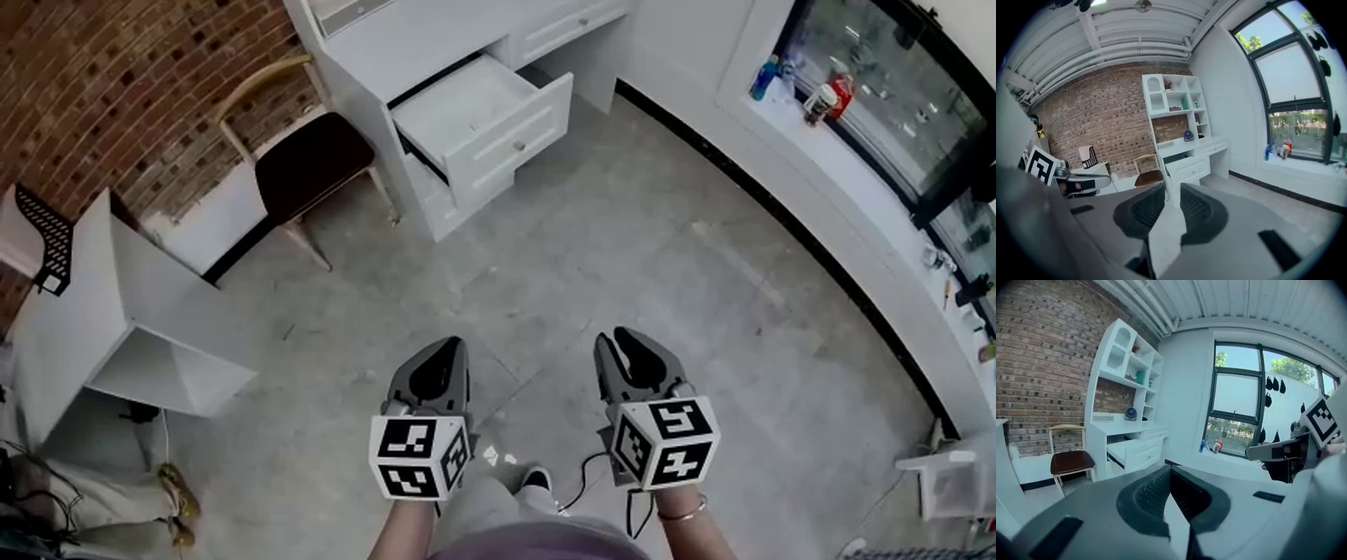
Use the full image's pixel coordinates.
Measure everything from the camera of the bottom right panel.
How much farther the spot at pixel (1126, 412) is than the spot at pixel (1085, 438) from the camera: 39 centimetres.
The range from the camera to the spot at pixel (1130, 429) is 67 centimetres.
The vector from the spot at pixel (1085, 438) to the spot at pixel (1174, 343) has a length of 165 centimetres.
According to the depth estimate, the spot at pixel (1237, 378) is 100 centimetres from the camera.
